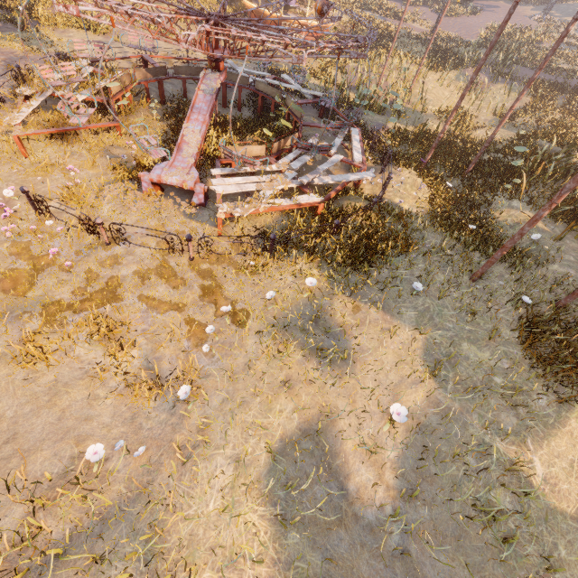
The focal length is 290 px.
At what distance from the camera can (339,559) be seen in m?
4.16

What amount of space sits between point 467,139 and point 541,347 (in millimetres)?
15801

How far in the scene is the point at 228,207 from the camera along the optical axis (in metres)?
7.31

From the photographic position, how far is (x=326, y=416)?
5324 millimetres

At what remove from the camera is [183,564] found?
367 centimetres

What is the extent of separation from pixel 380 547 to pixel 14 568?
4639 mm

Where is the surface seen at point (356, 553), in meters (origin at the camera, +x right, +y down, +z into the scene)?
(0.99, 3.88, 4.25)

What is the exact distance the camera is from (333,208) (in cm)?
912

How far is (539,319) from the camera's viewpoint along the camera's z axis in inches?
261

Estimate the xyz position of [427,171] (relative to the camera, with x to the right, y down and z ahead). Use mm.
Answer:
(6495, -5521, 13539)

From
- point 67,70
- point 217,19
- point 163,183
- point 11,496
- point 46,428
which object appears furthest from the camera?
point 67,70

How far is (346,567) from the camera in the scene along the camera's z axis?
13.5 ft

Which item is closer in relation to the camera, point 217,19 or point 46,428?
point 46,428

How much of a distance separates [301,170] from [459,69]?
21.6 m

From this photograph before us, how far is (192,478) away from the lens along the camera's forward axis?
4.27 metres

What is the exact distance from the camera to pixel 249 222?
328 inches

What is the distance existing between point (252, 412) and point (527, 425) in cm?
522

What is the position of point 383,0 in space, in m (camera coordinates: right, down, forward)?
(11.76, -35.94, 36.00)

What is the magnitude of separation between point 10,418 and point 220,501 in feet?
11.9

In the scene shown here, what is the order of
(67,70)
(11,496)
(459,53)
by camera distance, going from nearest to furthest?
(11,496)
(67,70)
(459,53)

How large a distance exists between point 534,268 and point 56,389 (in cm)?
1199

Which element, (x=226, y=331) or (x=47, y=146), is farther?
(x=47, y=146)
